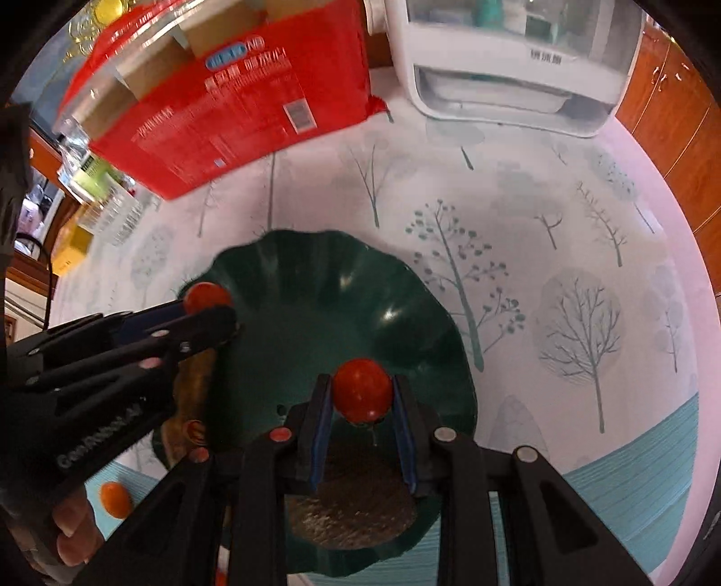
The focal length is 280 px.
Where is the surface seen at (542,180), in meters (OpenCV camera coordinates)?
(0.163, -0.117, 0.189)

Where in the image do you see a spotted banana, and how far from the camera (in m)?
(194, 383), 0.161 m

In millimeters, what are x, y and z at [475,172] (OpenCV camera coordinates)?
(98, -118, 201)

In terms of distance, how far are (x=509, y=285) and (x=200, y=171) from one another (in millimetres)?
317

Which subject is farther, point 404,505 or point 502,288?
point 502,288

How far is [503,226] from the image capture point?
0.18m

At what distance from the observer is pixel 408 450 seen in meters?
0.07

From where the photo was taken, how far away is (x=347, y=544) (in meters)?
0.10

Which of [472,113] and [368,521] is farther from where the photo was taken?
[472,113]

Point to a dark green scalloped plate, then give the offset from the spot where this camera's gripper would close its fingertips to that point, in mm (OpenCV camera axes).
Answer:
(325,280), offset (-25, -56, 49)

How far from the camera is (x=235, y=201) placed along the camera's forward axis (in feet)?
0.79

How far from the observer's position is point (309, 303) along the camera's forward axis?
0.592 ft

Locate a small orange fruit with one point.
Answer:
(115,498)

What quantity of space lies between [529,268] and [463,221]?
6.2 cm

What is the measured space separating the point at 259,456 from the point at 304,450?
1.4cm

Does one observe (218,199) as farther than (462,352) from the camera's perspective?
Yes

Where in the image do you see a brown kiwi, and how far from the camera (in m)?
(356,501), 0.103 m

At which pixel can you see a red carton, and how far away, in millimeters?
[225, 99], 163 millimeters

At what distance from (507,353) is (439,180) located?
0.15 meters

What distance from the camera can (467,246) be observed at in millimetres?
184

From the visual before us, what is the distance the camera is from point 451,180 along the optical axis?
7.99 inches

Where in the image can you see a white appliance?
[509,68]

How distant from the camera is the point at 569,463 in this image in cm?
12.8
